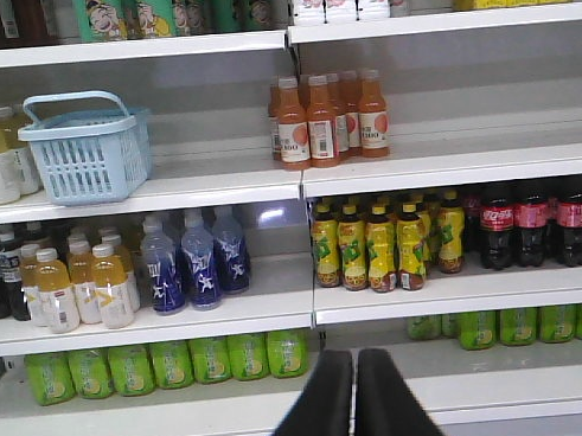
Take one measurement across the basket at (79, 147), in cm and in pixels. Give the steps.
Actual size: about 23.6 cm
Edges: (32, 152), (148, 142)
Apparent size = sqrt((148 - 32)^2 + (152 - 142)^2) = 116 px
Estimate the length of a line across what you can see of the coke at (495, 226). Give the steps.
Actual size: about 7.4 cm
Edges: (480, 226), (512, 226)
Apparent size = 512 - 480 = 32 px
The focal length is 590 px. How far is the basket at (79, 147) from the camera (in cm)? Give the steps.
Distance from the camera = focal length * actual size / apparent size = 590 * 23.6 / 116 = 120.0 cm
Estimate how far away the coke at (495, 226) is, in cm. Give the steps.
Distance from the camera = focal length * actual size / apparent size = 590 * 7.4 / 32 = 136.4 cm
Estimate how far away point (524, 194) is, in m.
1.387
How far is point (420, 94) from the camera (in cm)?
149.4
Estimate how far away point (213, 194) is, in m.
1.195
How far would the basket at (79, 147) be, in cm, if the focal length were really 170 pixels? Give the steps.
Distance from the camera = focal length * actual size / apparent size = 170 * 23.6 / 116 = 34.6 cm
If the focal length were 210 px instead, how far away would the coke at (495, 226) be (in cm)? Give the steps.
Distance from the camera = focal length * actual size / apparent size = 210 * 7.4 / 32 = 48.6 cm
